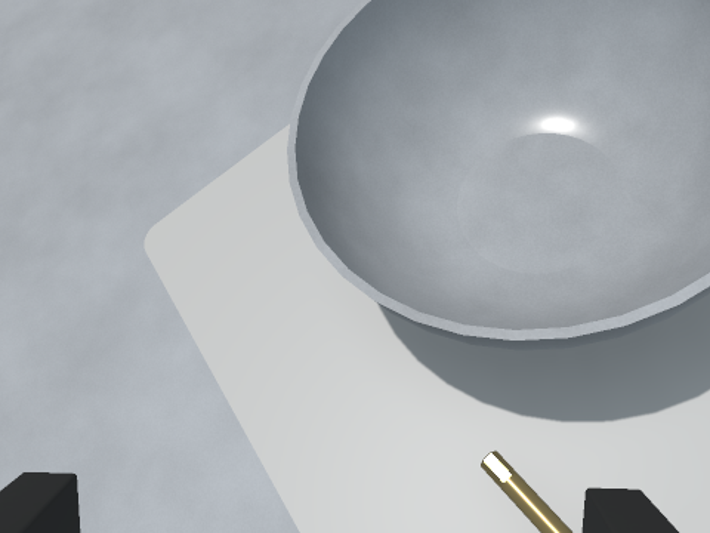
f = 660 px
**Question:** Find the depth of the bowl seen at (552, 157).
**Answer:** roughly 10.6 inches

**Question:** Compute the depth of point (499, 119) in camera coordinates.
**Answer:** roughly 11.1 inches

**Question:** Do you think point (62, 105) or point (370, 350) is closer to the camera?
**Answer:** point (370, 350)

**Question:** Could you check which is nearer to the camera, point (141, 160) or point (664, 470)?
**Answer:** point (664, 470)

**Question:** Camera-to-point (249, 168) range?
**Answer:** roughly 12.7 inches

